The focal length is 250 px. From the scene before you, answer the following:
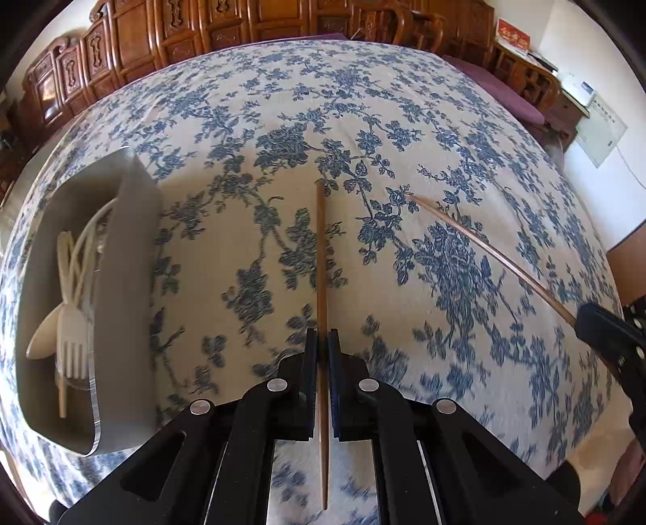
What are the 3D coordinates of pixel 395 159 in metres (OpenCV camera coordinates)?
(0.063, -0.101, 0.194)

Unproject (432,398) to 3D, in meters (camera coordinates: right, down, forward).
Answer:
(0.063, 0.071, 0.120)

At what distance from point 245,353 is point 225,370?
16mm

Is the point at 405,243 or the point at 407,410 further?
the point at 405,243

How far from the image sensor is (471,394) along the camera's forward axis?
0.392ft

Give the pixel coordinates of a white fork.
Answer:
[73, 347]

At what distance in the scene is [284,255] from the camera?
15.3 cm

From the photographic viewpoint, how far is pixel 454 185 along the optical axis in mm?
186

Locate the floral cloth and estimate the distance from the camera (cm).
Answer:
(404, 121), 22.3 cm

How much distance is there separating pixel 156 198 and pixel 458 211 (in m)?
0.242

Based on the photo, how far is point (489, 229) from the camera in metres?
0.169

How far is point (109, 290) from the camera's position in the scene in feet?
0.309

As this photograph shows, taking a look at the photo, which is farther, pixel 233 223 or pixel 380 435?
pixel 233 223

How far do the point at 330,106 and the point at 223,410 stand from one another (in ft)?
0.927

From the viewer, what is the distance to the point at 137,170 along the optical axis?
127 mm

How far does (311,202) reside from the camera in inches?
6.69

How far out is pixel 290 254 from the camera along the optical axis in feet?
0.502

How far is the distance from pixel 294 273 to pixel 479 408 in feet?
0.478

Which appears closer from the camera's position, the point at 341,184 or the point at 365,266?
the point at 365,266

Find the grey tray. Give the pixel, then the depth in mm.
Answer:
[133, 250], 123 mm
